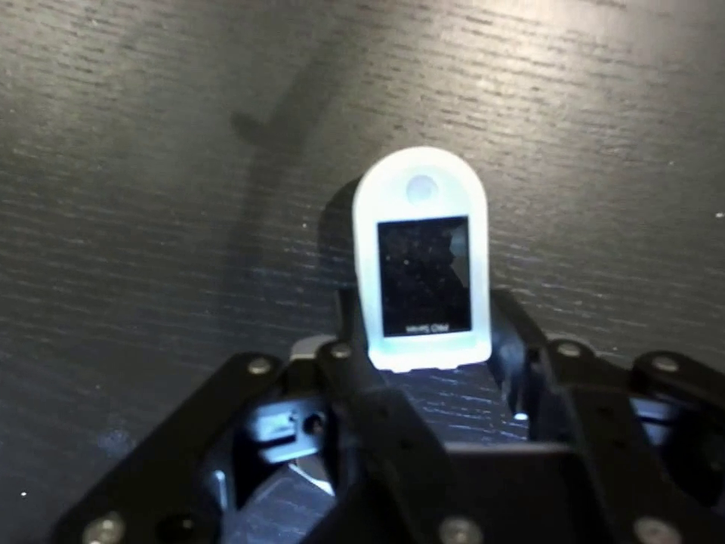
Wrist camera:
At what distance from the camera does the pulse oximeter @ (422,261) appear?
The depth is 14.6 centimeters.
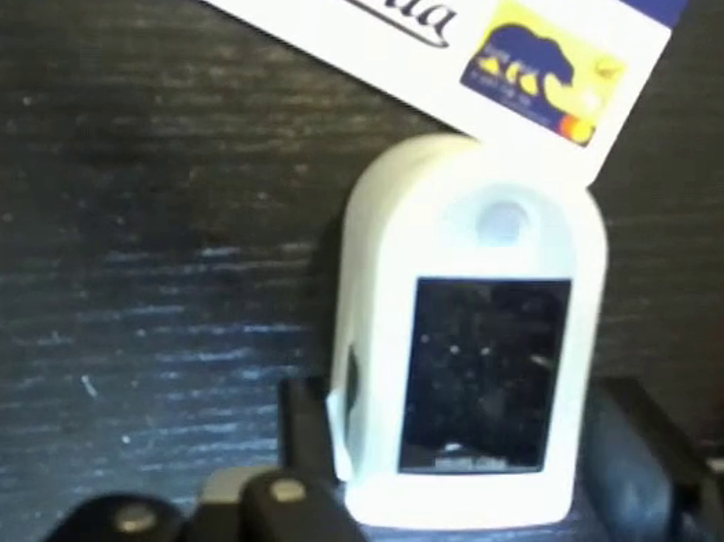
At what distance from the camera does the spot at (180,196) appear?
The depth is 17.0 centimeters.
